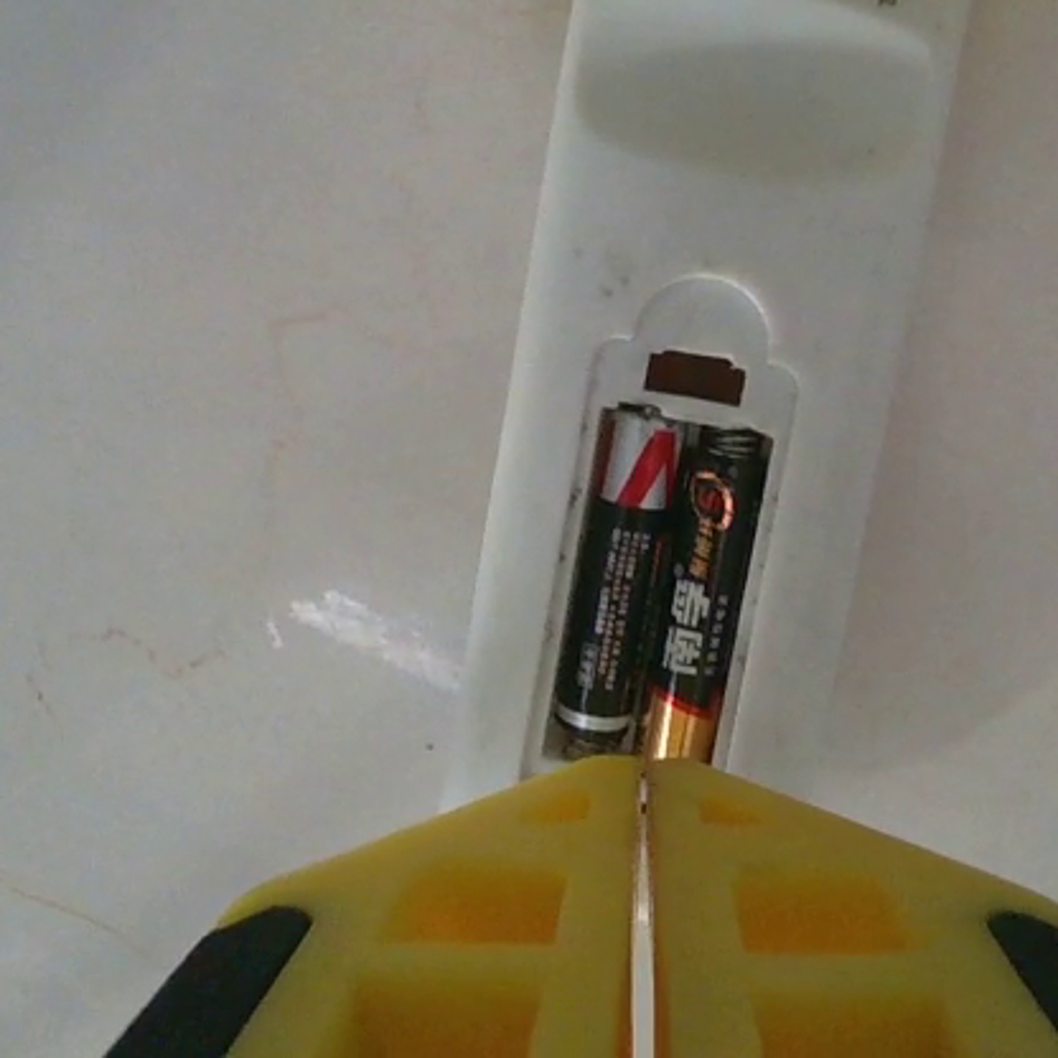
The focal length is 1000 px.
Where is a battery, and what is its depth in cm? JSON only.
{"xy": [639, 446], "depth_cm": 12.4}
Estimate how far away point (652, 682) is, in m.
0.127
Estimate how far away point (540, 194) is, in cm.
12.8
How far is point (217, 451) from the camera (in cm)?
15.3
